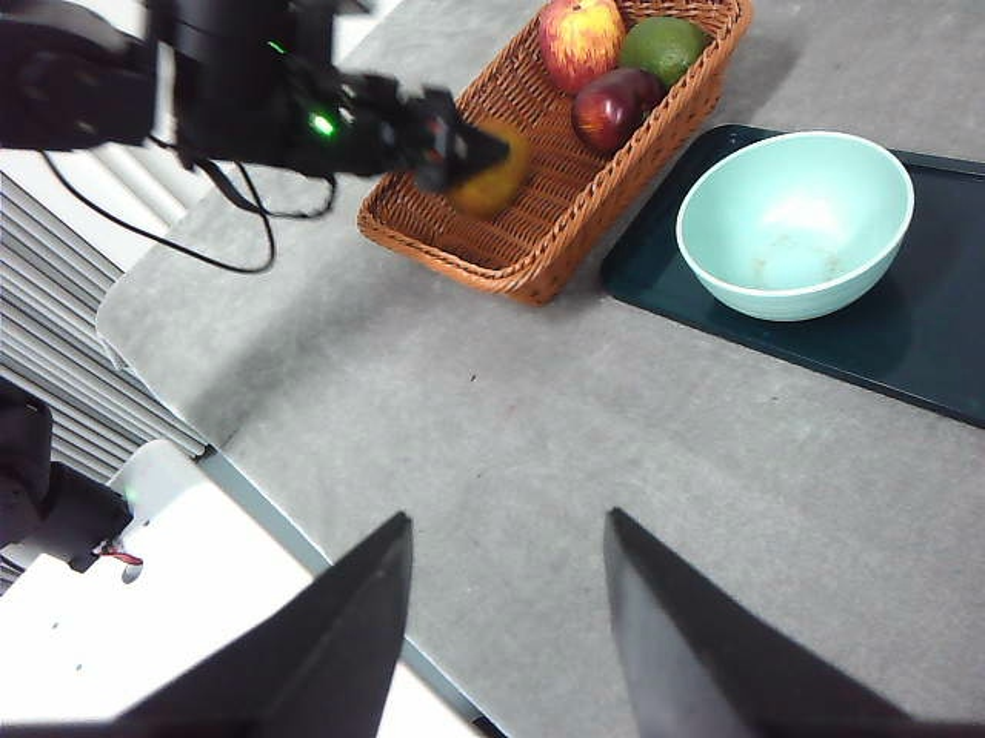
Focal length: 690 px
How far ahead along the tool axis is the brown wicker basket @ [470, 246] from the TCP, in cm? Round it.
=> 44 cm
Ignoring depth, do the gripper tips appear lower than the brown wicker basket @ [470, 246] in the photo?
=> yes
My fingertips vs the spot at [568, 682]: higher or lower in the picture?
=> higher
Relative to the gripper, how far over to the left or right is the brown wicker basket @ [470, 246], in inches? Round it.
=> 1 in left
